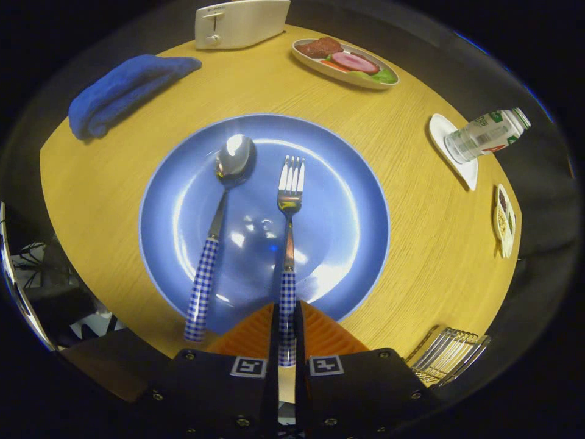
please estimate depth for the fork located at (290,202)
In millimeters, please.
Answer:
166
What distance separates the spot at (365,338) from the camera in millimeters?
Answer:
166
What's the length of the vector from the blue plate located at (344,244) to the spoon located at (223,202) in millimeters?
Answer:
109
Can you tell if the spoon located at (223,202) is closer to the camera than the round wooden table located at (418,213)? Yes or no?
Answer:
Yes.
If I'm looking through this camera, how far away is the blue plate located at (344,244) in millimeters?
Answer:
168
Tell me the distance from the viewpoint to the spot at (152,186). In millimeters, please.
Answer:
134
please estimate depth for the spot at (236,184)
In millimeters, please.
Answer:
163
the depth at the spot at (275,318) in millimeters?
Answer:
113
